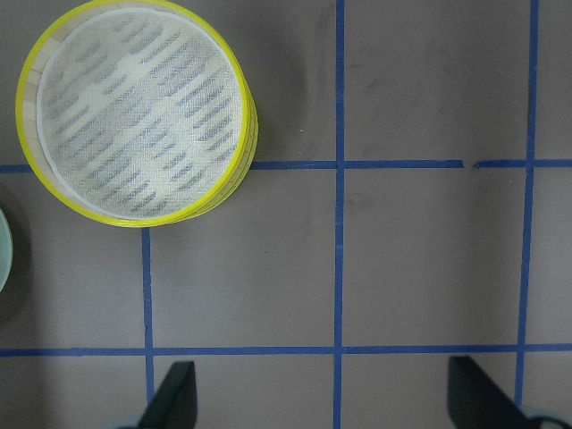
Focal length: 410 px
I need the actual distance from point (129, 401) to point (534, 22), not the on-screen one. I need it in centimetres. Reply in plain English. Taking depth into account, point (129, 401) and point (534, 22) are 69.6 cm apart.
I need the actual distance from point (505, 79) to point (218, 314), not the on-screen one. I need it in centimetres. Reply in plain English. Taking depth into account, point (505, 79) and point (218, 314) are 45.9 cm apart.
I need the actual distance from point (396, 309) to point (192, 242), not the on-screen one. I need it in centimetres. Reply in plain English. Taking depth into account, point (396, 309) and point (192, 242) are 27.3 cm apart.
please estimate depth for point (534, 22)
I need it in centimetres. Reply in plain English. Measured from the camera, point (534, 22) is 49.4 cm away.
